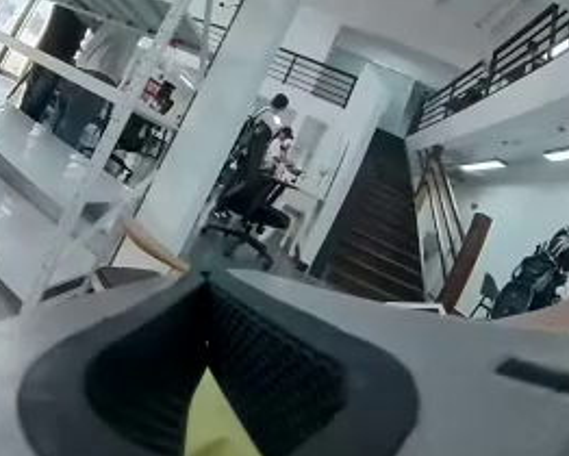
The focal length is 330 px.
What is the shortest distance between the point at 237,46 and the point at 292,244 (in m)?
2.939

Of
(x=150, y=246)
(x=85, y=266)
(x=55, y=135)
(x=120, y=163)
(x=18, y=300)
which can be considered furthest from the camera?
(x=120, y=163)

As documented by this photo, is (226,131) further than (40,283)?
Yes

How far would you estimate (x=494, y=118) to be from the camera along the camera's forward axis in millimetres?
3707

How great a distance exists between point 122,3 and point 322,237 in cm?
288.7

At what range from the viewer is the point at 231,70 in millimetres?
1374

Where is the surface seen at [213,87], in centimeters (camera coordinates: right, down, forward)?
(-31.3, -63.7, 138.7)

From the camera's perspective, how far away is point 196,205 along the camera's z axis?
1.571 meters

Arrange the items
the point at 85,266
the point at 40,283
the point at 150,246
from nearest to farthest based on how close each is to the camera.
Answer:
1. the point at 150,246
2. the point at 40,283
3. the point at 85,266

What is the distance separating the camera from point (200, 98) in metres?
1.393

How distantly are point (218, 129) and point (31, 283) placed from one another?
1.069 metres

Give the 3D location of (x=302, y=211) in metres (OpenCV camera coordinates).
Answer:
(0.224, -0.191, 4.089)

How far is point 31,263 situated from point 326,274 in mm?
2856

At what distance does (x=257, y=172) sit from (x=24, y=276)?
6.483ft

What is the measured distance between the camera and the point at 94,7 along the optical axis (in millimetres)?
1375

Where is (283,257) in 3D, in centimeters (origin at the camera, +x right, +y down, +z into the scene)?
(-1.0, 32.1, 375.6)

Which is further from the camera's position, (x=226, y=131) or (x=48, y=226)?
(x=48, y=226)

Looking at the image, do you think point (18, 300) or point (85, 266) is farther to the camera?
point (85, 266)

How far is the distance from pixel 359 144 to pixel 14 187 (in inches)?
124.67

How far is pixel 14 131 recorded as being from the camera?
1218 mm

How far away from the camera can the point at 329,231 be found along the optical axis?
353.2cm

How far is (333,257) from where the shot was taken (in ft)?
12.176

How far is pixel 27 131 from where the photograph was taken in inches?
53.24
